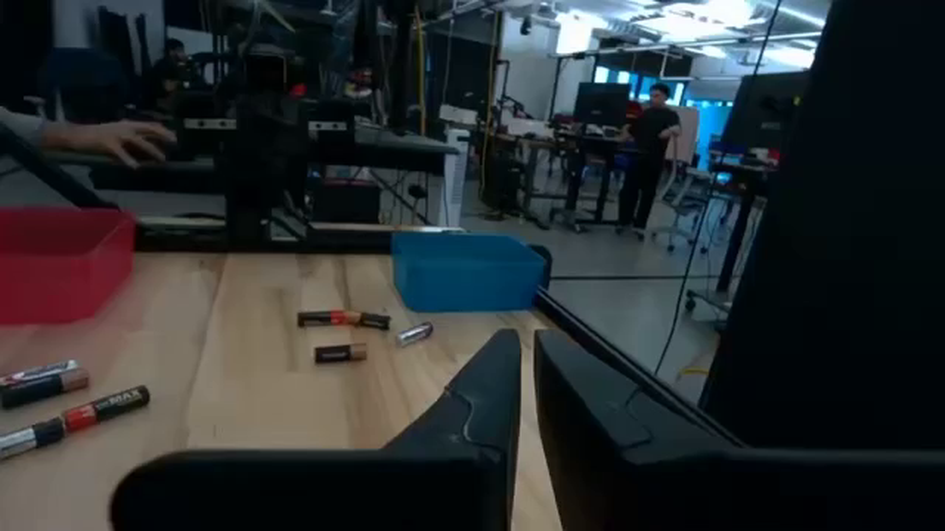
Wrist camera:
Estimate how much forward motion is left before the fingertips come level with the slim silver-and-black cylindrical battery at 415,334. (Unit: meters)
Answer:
Roughly 0.356 m ahead of the tips.
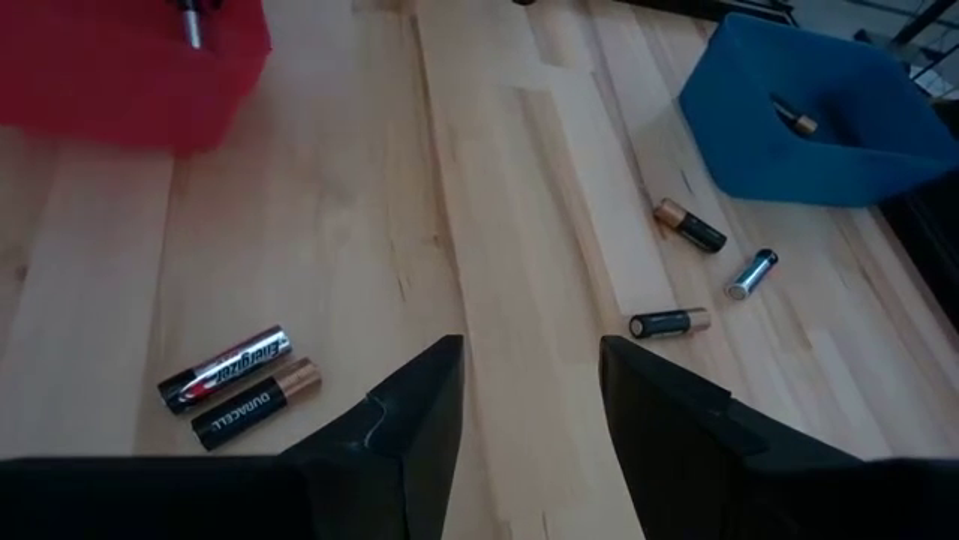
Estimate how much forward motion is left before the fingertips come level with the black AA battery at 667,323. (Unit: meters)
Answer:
Roughly 0.149 m ahead of the tips.
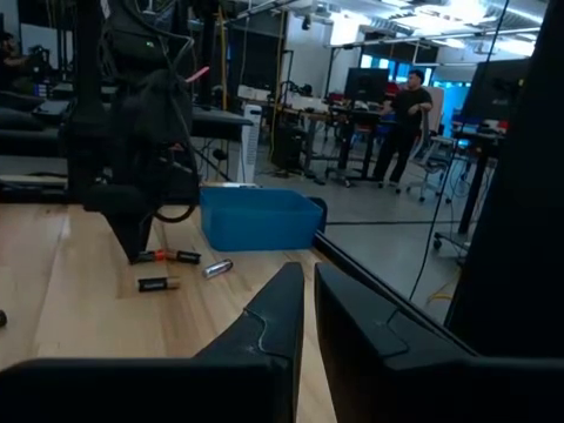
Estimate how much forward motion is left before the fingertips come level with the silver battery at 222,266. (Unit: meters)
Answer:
Roughly 0.361 m ahead of the tips.
